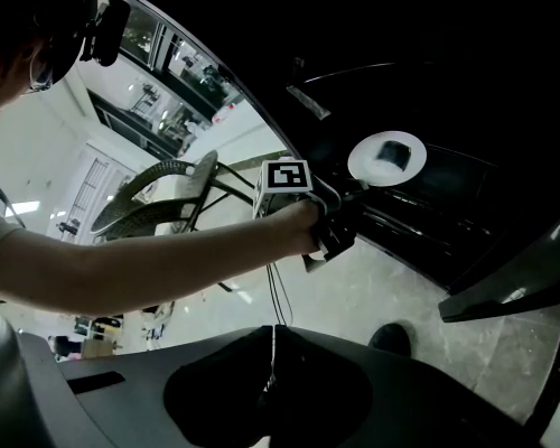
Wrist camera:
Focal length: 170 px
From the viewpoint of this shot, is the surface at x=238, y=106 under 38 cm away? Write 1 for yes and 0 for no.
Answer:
0
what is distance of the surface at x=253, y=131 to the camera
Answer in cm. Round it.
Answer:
84 cm
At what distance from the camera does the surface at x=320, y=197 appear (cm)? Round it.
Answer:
21 cm
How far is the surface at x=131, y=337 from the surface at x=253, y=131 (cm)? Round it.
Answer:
261 cm
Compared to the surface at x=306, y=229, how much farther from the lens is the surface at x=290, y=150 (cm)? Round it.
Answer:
10 cm
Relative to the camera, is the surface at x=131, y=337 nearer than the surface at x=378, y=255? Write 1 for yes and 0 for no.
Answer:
0
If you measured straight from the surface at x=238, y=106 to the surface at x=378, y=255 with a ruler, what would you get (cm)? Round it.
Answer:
103 cm
